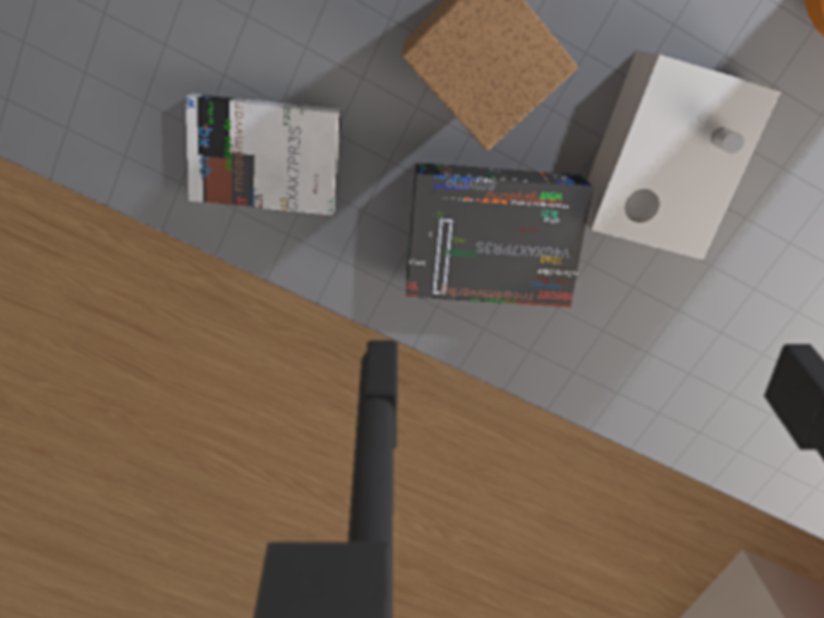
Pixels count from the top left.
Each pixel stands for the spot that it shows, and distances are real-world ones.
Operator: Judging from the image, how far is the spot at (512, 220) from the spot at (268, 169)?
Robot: Around 151 mm
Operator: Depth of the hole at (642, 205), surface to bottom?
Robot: Around 9 mm
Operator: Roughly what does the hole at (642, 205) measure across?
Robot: Around 21 mm
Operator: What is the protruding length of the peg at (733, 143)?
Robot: Around 17 mm
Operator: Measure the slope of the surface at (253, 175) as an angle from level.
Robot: Around 0 deg
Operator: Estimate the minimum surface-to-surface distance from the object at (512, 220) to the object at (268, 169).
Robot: Around 48 mm
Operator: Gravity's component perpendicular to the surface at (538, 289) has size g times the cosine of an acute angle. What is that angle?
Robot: Around 0 deg
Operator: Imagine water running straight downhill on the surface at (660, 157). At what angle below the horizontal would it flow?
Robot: Around 0 deg
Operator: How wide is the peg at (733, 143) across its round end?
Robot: Around 11 mm
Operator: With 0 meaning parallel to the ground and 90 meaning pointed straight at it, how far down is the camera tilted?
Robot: Around 66 deg
